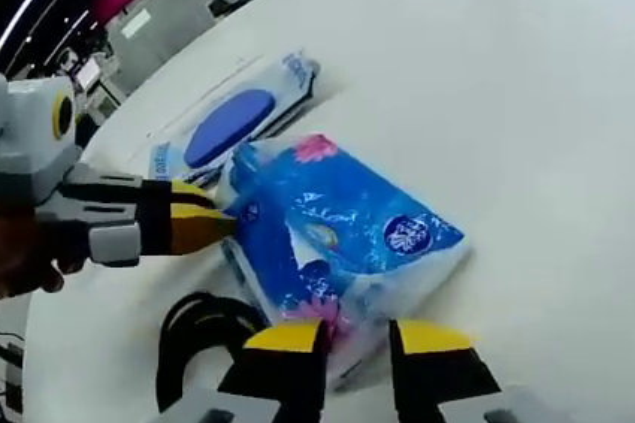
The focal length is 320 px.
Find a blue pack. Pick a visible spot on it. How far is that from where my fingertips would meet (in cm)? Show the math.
Where the fingertips would meet: at (377, 307), depth ≈ 12.8 cm
Blue pack: at (333, 244), depth ≈ 14.1 cm
Forward = object depth − fingertip depth = 14.1 − 12.8 = 1.3 cm
Right of the fingertips ≈ -1.9 cm
Down from the fingertips ≈ -2.5 cm
Total distance = √(forward² + right² + down²) = √(1.3² + (-1.9)² + (-2.5)²) = 3.4 cm
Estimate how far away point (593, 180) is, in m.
0.131
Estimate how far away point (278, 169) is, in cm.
17.8
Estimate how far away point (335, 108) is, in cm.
25.9
